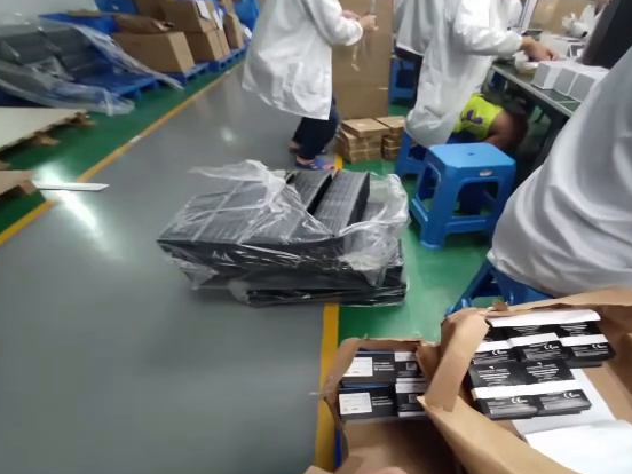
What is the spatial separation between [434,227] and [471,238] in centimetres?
35.9

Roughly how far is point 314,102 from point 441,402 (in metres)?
2.004

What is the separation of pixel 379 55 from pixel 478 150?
5.186 feet

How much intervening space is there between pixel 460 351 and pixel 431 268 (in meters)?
1.062

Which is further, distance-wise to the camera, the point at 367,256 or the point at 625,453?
the point at 367,256

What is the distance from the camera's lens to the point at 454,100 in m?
1.703

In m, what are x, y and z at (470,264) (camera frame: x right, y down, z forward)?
(0.710, 0.164, 1.549)

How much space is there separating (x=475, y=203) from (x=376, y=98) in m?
1.602

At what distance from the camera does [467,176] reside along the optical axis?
136.3 centimetres

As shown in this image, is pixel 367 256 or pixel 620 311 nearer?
pixel 620 311

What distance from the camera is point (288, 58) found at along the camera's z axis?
1909 mm

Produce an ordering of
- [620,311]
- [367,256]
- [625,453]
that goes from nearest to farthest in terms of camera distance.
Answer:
1. [625,453]
2. [620,311]
3. [367,256]

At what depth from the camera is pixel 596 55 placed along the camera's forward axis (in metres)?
1.310

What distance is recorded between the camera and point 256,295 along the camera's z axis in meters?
1.229

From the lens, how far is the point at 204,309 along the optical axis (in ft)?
4.038

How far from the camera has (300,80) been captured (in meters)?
1.955

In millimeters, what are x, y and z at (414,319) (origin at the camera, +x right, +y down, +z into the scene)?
(340, 378, 1173)

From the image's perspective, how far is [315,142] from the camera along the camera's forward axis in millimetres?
2171

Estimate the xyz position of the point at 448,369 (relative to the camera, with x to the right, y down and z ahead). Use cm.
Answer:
(16.2, 21.7, 39.5)

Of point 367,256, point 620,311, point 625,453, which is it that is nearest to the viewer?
point 625,453

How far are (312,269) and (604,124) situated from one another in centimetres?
73.8

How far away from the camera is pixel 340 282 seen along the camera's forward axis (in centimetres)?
104.6

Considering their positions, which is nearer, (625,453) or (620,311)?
(625,453)
